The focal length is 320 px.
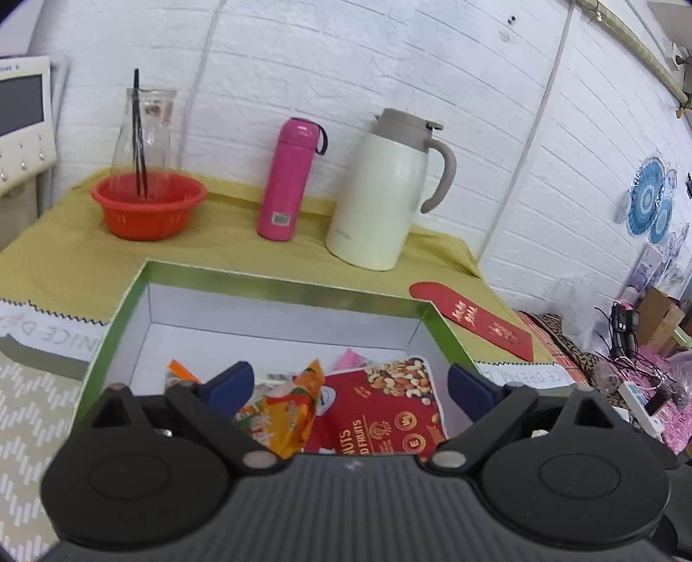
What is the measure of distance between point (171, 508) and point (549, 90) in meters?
0.83

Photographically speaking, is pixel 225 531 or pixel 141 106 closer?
pixel 225 531

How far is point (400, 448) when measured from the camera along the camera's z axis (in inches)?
7.36

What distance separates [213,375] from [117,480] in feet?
0.72

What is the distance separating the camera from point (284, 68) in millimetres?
435

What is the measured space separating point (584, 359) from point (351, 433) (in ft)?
2.55

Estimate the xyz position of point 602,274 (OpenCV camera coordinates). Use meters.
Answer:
(0.878, -0.046, 0.906)

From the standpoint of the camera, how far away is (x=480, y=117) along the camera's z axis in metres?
0.55

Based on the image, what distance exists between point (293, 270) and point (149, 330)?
234mm

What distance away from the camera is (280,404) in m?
0.19

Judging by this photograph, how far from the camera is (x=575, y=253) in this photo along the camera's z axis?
2.656ft

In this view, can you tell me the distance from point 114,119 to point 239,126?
244 millimetres

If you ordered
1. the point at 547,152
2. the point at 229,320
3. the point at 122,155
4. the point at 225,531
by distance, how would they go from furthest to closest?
the point at 547,152 > the point at 122,155 > the point at 229,320 > the point at 225,531

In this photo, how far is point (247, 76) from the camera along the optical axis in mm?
427

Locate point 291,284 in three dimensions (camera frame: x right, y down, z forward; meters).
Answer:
(-0.057, -0.003, 0.277)

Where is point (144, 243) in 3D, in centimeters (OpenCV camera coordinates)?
(-29.0, -6.0, 36.9)

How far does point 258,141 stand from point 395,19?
0.33 meters

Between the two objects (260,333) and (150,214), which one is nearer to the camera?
(260,333)

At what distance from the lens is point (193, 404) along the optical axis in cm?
7.9

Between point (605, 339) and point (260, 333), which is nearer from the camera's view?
point (260, 333)

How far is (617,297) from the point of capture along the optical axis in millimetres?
1014

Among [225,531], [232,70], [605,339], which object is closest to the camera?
[225,531]

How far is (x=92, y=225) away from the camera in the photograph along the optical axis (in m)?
0.35
